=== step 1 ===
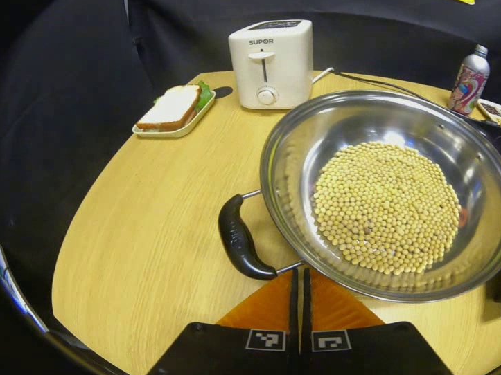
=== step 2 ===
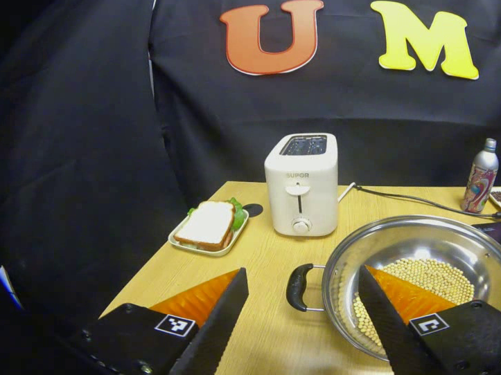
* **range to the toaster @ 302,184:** 32.8 centimeters.
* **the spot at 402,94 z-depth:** 45.0 centimeters.
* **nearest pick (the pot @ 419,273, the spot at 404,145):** The pot @ 419,273.
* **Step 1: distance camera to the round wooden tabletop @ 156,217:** 25.5 centimeters.
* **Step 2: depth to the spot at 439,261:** 22.2 centimeters.
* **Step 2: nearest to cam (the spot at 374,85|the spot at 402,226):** The spot at 402,226.
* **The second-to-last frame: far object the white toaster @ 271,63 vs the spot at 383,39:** The spot at 383,39.
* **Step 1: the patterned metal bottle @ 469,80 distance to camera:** 20.0 centimeters.
